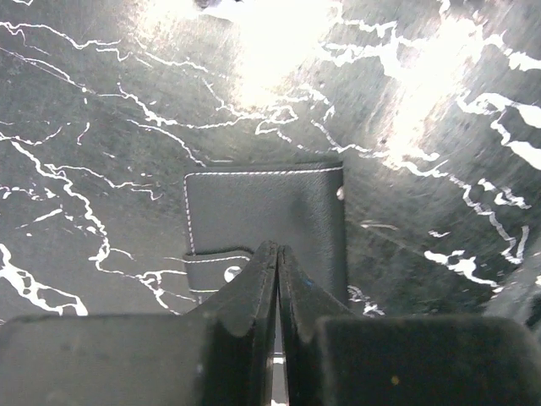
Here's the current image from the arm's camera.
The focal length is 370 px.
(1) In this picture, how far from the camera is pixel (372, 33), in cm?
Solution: 16.5 cm
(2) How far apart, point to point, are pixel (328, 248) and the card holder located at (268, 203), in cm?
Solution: 3.8 cm
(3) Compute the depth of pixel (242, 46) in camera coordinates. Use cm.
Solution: 17.3 cm
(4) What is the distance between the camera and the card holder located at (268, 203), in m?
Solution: 0.178 m
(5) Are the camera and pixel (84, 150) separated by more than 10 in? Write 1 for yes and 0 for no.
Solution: 0
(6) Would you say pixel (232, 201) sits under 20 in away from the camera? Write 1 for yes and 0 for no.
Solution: 1
